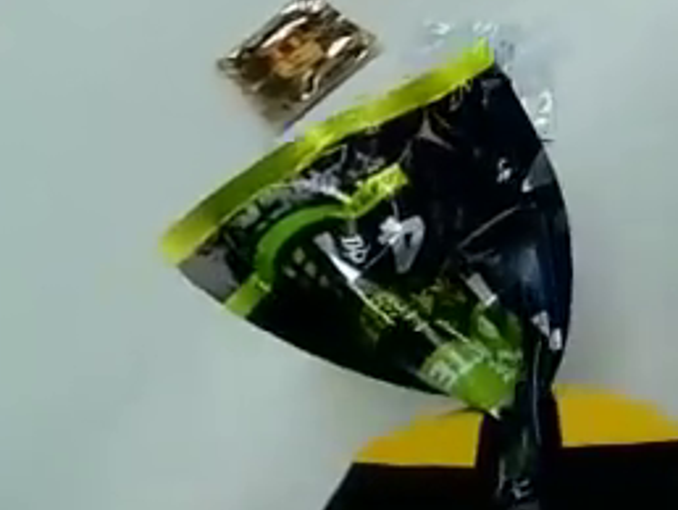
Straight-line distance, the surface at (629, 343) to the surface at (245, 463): 0.144 meters.
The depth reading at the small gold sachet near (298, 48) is 0.262 meters.
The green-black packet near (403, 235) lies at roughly 0.128 meters from the camera.
